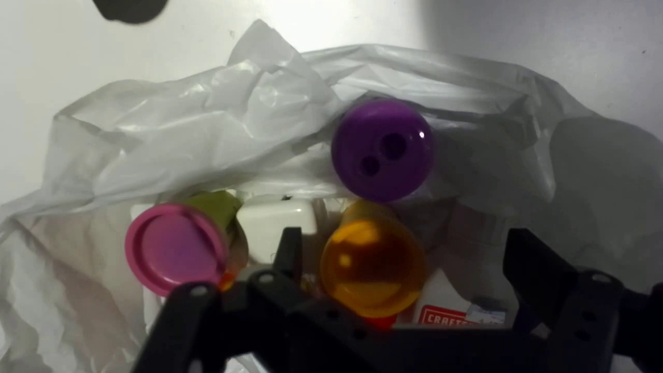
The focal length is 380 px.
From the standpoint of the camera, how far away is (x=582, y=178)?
5.37 inches

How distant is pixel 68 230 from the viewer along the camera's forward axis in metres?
0.173

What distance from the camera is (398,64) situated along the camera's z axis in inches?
6.27

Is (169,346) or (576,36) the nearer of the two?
(169,346)

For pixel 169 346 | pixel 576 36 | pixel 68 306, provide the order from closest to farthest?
pixel 169 346
pixel 68 306
pixel 576 36

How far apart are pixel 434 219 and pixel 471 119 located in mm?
70

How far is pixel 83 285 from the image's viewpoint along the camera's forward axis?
18.2 cm

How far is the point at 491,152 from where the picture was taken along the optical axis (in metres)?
0.167

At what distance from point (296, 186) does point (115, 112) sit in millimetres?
95

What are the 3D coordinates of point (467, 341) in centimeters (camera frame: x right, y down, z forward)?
(3.2, 3.7, 9.2)

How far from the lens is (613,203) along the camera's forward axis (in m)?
0.130

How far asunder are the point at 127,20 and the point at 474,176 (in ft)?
0.676

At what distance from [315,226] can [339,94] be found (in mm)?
75

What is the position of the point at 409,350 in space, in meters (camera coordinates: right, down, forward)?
(0.016, 0.034, 0.080)

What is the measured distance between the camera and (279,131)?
17.1 cm

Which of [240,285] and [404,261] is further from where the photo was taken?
[404,261]

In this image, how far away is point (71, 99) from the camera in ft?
0.744
